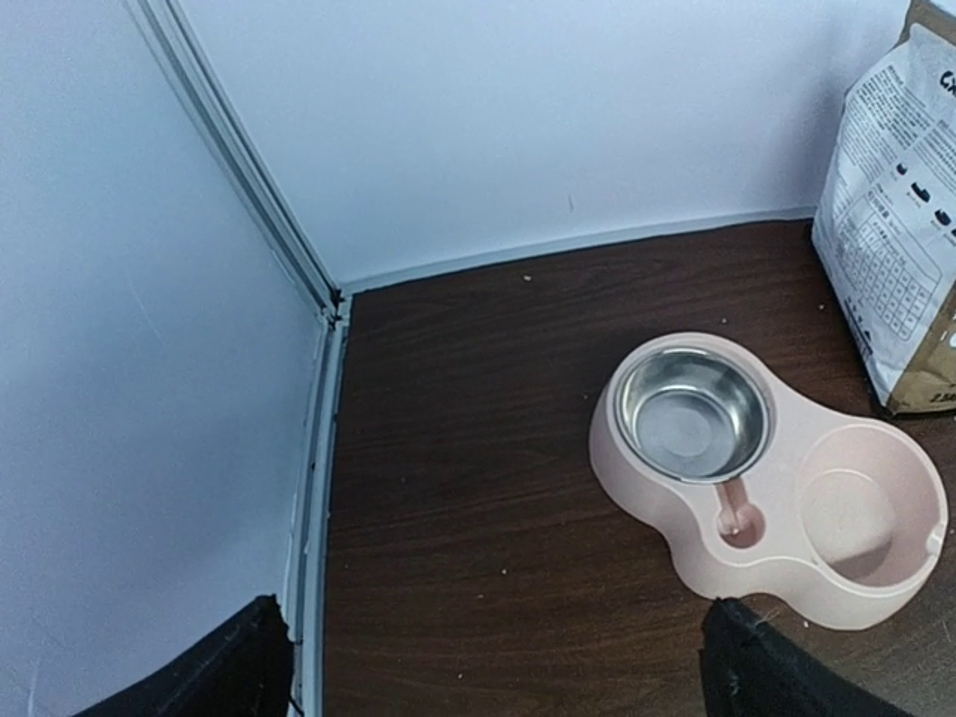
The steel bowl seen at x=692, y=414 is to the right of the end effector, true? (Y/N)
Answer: Y
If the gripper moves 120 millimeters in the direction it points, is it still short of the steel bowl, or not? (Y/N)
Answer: Y
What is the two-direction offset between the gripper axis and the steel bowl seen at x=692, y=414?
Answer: 159 millimeters to the right, 102 millimeters down
